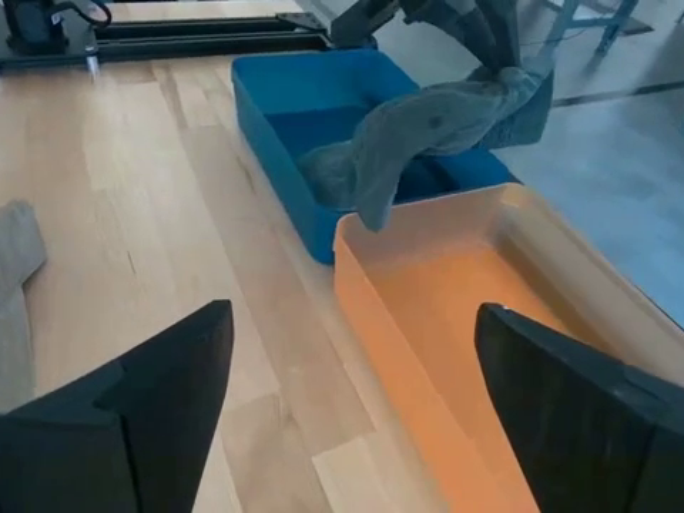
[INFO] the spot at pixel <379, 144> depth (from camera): 29.6 centimeters
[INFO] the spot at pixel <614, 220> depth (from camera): 203.7 centimeters
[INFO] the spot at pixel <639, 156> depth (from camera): 245.6 centimeters
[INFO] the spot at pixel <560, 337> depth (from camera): 8.9 centimeters
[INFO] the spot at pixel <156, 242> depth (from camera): 37.6 centimeters
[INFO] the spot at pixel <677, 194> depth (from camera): 226.2 centimeters
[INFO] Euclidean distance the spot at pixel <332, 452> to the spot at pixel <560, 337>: 23.0 centimeters
